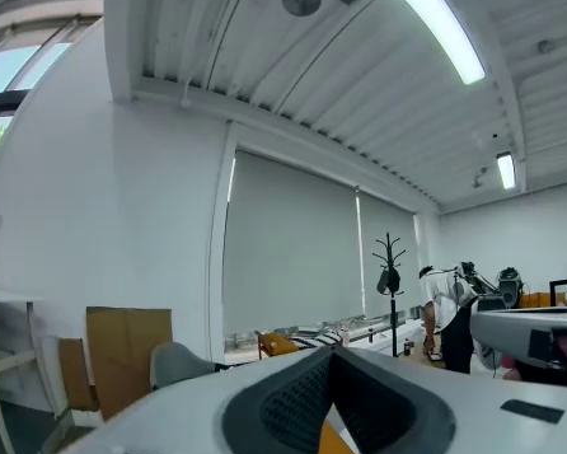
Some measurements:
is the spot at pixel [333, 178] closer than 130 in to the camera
Yes.
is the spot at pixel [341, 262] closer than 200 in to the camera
Yes.
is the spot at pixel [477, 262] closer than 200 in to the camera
Yes.
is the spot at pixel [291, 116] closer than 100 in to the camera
Yes.
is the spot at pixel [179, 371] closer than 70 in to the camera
Yes.
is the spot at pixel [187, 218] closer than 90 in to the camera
Yes.
